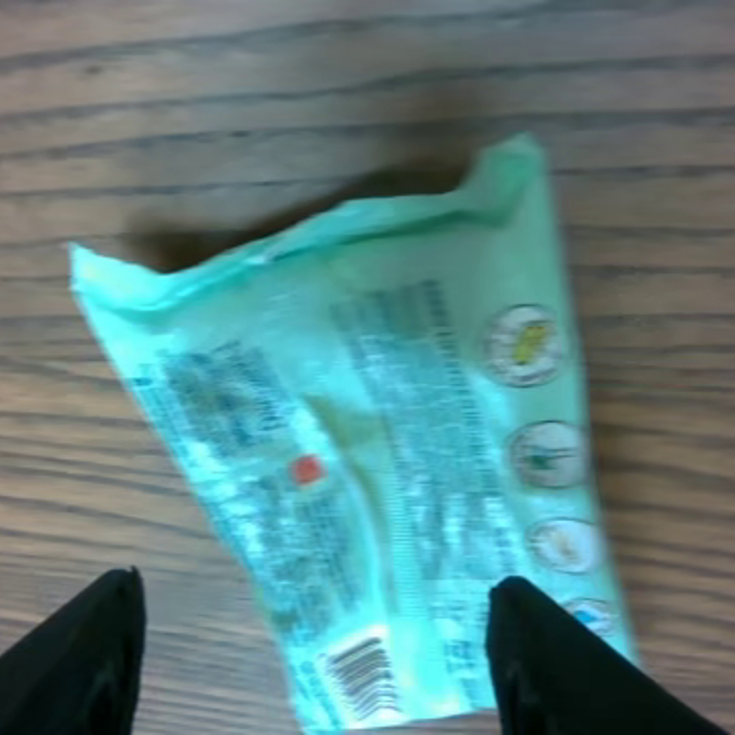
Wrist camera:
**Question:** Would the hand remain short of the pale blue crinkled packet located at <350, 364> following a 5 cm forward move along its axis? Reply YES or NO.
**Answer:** NO

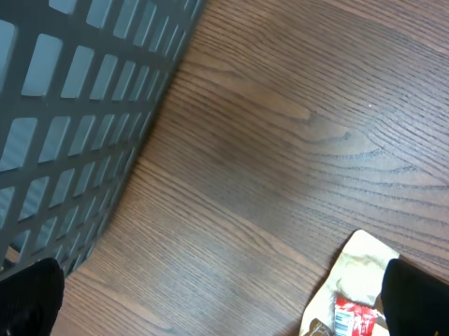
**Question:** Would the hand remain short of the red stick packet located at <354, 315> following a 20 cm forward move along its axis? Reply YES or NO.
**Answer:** NO

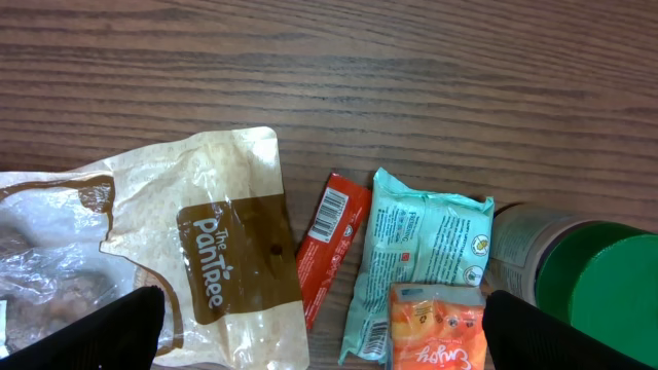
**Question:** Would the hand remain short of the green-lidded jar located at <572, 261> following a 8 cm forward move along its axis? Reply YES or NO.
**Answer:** NO

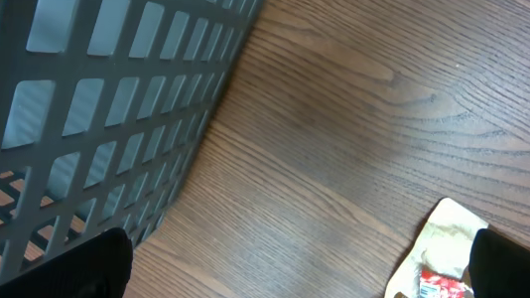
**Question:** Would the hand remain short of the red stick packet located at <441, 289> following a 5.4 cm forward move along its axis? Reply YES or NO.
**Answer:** YES

